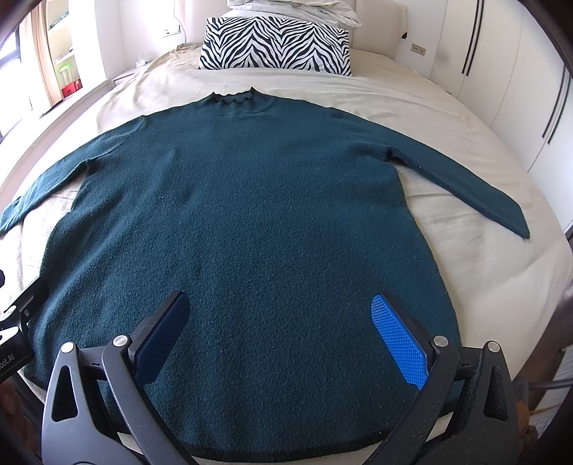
Question: I wonder if the zebra-striped pillow at (275, 45) is further away from the camera than the point at (338, 258). (Y/N)
Answer: Y

Question: Does the point at (389, 149) fall at a range of less than 400 mm from the camera? (Y/N)
Answer: Y

Question: Can you estimate how far the point at (342, 323) is from the zebra-striped pillow at (275, 45)? In millimetres, please.
Answer: 726

Question: Which is further off, the point at (251, 321) or the point at (279, 260)?
Answer: point at (279, 260)

Question: What's the camera depth reading for the point at (92, 219)? In millimetres, please.
Answer: 166

